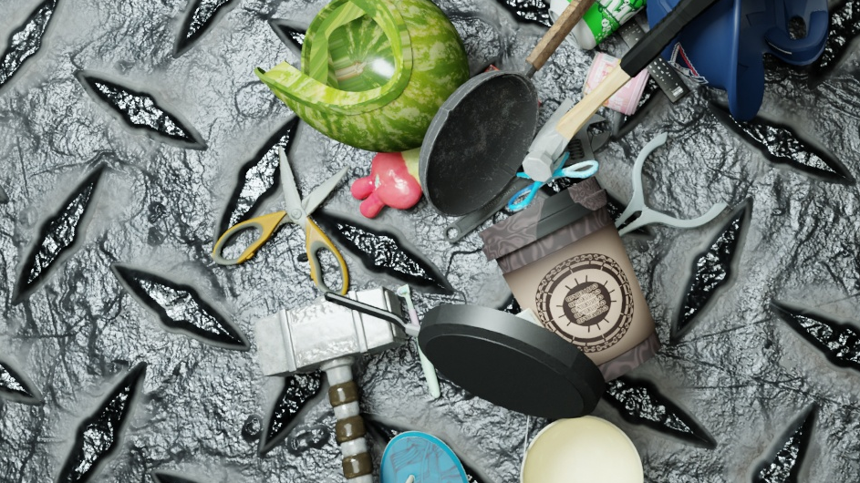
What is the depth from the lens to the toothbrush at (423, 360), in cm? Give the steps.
Opposite edges: (401, 285), (438, 397)
True size parallel to the image plane ≈ 15.7 cm
Size in pixels = √((438 - 401)² + (397 - 285)²) = 118 px
Focal length ≈ 840 px
Distance from the camera = focal length × true size / size in pixels = 840 × 15.7 / 118 = 111.8 cm
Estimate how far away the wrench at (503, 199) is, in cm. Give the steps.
Opposite edges: (568, 110), (447, 240)
True size parallel to the image plane ≈ 24.2 cm
Size in pixels = √((568 - 447)² + (240 - 110)²) = 178 px
Distance from the camera = focal length × true size / size in pixels = 840 × 24.2 / 178 = 114.2 cm
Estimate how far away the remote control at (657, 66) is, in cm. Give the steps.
Opposite edges: (629, 21), (677, 101)
True size parallel to the image plane ≈ 13.1 cm
Size in pixels = √((677 - 629)² + (101 - 21)²) = 93 px
Distance from the camera = focal length × true size / size in pixels = 840 × 13.1 / 93 = 118.3 cm
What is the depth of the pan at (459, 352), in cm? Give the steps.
Opposite edges: (328, 292), (596, 405)
True size parallel to the image plane ≈ 34.0 cm
Size in pixels = √((596 - 328)² + (405 - 292)²) = 291 px
Distance from the camera = focal length × true size / size in pixels = 840 × 34.0 / 291 = 98.1 cm
